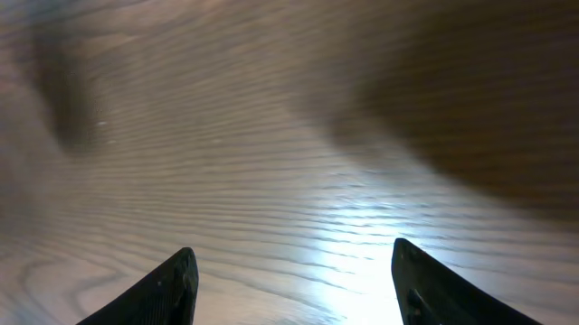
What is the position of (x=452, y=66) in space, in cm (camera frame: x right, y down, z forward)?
(6.8, -3.9, 11.9)

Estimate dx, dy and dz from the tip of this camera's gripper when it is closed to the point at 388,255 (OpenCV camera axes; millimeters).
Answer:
(50, 11, 47)

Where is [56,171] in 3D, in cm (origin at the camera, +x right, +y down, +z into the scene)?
(-21.7, 0.9, 27.4)

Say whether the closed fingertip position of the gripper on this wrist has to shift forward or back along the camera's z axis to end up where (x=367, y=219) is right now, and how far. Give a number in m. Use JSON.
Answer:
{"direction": "forward", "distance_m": 0.050}

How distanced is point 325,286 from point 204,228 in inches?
3.44

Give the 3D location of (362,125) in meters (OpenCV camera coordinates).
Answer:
(0.036, -0.017, 0.140)

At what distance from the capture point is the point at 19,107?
0.291 metres

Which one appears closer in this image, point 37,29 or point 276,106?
point 276,106

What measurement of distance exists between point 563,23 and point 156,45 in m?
0.207

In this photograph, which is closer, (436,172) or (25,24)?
(436,172)

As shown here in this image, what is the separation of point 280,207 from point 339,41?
92mm

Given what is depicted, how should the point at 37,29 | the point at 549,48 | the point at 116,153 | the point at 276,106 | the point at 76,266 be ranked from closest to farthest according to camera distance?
the point at 549,48
the point at 276,106
the point at 116,153
the point at 37,29
the point at 76,266

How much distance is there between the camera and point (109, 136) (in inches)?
9.03

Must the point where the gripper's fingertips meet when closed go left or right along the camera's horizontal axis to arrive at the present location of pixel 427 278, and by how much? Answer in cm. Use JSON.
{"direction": "right", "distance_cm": 3.4}

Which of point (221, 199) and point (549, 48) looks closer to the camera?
point (549, 48)

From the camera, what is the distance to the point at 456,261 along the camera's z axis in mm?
129

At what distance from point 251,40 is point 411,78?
3.38 inches

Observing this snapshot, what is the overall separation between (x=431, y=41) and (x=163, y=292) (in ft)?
0.434

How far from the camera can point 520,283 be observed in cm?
11.9

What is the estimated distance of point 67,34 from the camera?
23.7 cm

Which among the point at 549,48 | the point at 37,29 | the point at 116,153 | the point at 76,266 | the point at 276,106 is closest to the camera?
the point at 549,48

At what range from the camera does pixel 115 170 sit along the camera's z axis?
0.232m

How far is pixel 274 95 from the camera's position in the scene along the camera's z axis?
15.8 cm

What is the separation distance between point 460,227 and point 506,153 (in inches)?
1.38

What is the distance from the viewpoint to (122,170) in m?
0.228

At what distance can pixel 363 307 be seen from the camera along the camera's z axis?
15.2 centimetres

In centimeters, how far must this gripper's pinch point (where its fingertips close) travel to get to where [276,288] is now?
9.1
